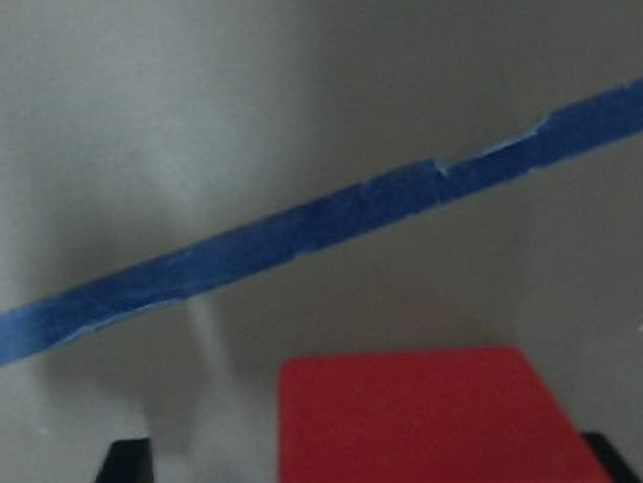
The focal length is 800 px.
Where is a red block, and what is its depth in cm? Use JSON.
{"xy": [436, 470], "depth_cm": 11.9}
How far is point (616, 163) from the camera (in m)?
0.157
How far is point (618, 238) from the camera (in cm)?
16.0
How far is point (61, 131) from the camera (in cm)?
15.2
